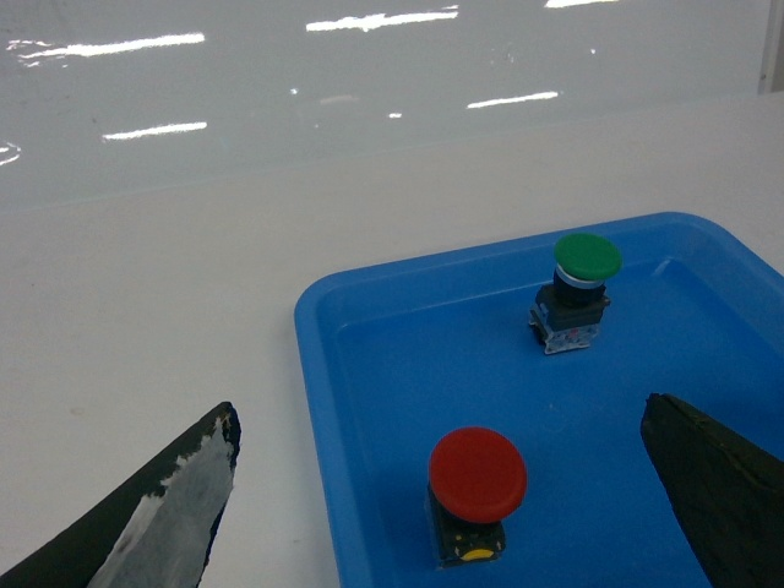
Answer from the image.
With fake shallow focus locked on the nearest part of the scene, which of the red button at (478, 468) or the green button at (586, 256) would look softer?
the green button

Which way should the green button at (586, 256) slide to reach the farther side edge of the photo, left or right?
left

